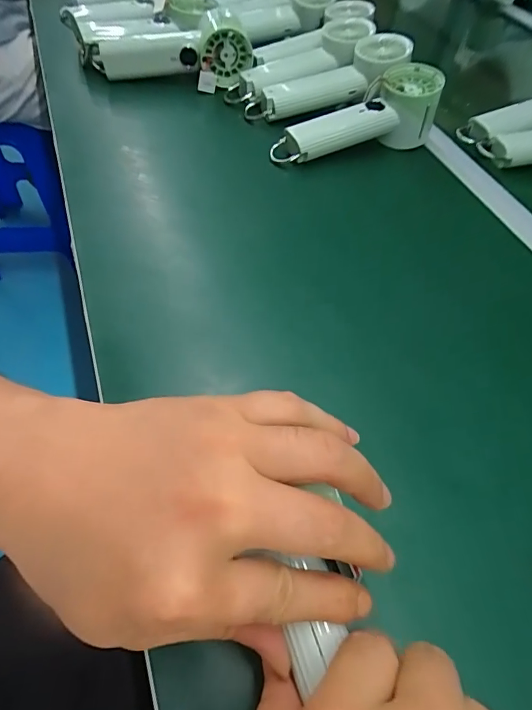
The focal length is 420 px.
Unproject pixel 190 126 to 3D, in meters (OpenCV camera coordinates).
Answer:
(-0.097, -0.292, 0.536)

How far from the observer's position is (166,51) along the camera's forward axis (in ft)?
1.603

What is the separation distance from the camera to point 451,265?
0.477m

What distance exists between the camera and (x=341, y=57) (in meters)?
0.500

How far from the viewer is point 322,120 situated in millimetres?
440

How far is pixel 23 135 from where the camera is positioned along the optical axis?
993 mm

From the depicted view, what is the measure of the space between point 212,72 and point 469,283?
39.9 cm

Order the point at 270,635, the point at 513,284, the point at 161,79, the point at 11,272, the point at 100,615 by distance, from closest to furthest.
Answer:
the point at 100,615
the point at 270,635
the point at 513,284
the point at 161,79
the point at 11,272

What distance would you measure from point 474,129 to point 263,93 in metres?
0.254

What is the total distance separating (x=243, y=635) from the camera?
0.166m

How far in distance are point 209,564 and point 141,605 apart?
0.073ft

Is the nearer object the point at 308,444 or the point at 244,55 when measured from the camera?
the point at 308,444

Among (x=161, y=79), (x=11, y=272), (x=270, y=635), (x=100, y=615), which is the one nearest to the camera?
(x=100, y=615)

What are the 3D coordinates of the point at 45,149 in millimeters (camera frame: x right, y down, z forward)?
(-535, -497, 1016)

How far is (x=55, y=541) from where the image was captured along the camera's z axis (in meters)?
0.141

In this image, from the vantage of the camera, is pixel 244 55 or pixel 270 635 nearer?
pixel 270 635

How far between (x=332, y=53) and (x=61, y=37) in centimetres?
41.4

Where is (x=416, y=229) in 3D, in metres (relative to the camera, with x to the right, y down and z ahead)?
(0.170, -0.142, 0.473)

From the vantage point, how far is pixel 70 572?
5.44 inches

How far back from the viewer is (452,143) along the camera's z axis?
0.483 m

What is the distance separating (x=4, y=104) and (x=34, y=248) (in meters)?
0.402

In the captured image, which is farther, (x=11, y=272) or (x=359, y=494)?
(x=11, y=272)

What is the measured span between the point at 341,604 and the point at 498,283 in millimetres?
427
